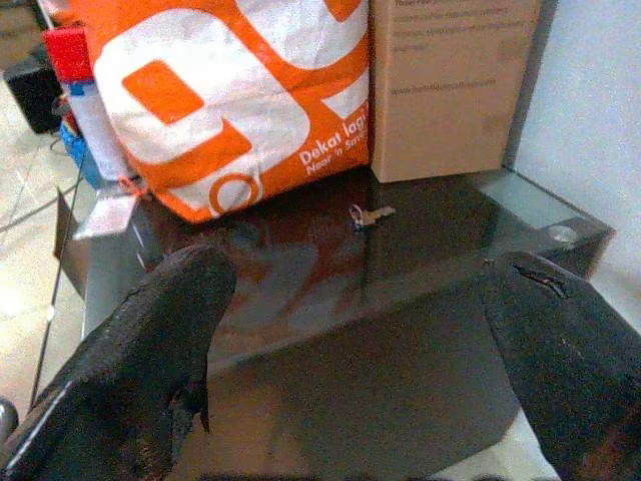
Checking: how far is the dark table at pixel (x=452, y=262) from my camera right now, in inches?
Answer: 16.3 inches
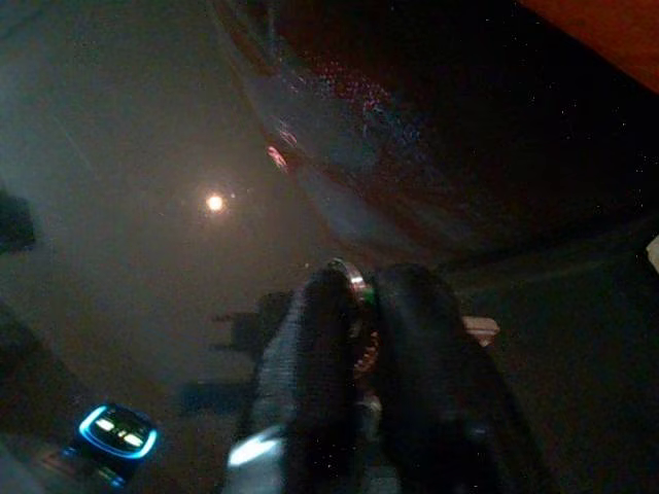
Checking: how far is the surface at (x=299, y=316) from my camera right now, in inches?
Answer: 2.9 inches
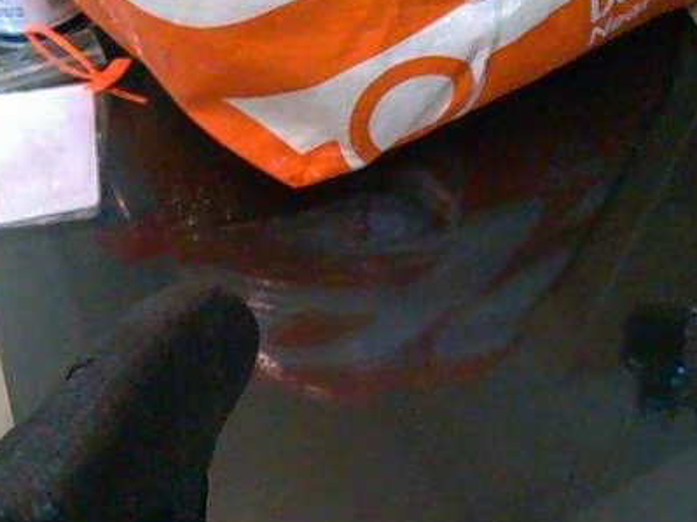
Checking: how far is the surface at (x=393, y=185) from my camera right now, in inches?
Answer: 12.8 inches
